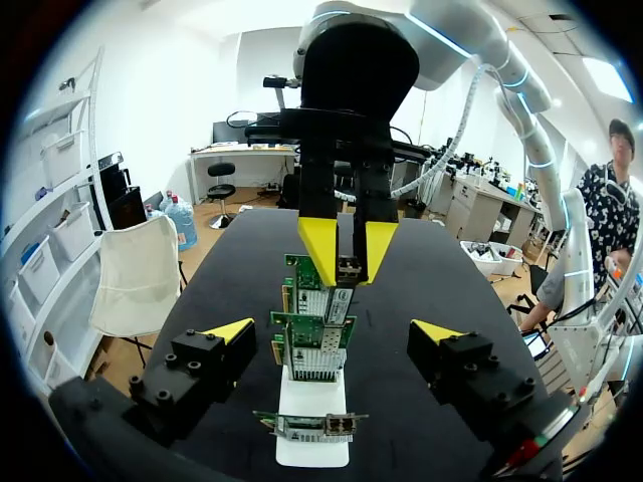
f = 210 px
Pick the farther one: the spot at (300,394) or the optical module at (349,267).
the spot at (300,394)
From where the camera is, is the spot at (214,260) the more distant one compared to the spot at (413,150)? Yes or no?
yes
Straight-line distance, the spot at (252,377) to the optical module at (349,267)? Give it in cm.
22.0cm
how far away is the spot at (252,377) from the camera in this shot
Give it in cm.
22.5cm
